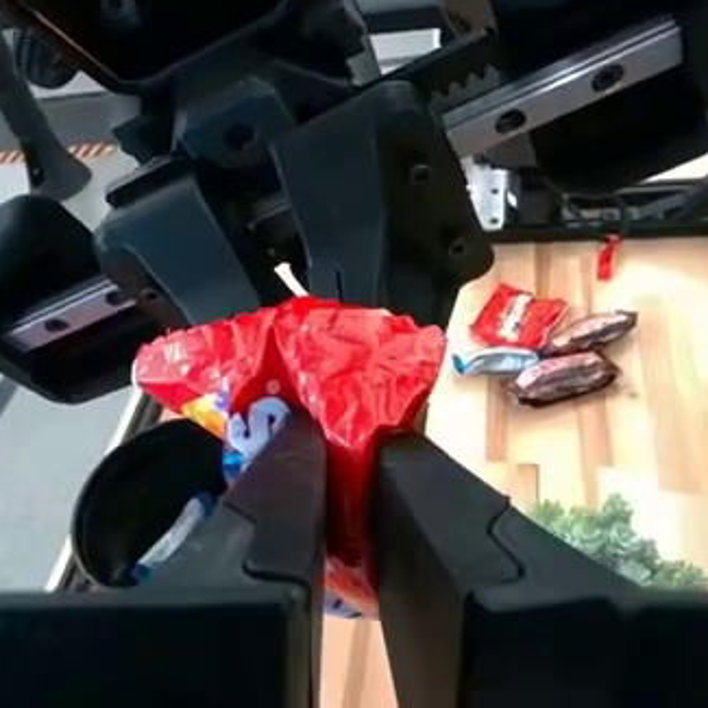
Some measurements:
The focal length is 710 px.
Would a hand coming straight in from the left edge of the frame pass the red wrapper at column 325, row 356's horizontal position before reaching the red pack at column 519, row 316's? yes
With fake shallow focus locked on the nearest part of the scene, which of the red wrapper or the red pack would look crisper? the red wrapper
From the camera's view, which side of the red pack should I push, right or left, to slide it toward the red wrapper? right
